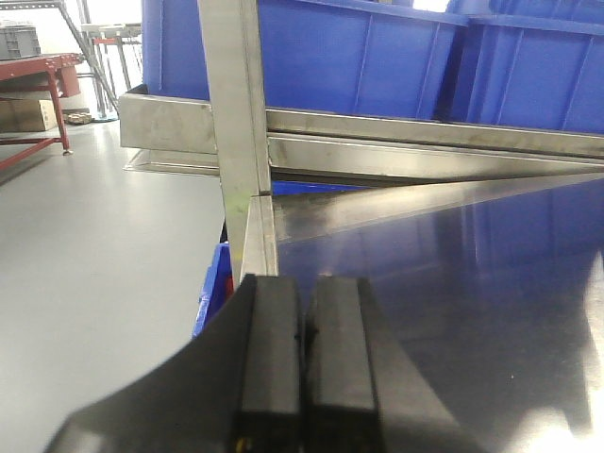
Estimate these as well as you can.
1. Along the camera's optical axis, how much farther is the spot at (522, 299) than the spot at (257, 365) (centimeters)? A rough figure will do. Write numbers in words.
twenty-nine centimetres
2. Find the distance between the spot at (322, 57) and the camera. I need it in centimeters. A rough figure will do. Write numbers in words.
sixty-seven centimetres
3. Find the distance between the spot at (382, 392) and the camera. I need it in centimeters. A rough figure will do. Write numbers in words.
seven centimetres
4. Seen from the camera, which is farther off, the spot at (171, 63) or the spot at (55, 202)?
the spot at (55, 202)
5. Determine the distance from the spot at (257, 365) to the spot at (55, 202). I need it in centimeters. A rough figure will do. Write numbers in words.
two hundred seventy-one centimetres
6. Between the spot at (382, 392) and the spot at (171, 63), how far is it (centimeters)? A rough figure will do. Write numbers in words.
sixty-five centimetres
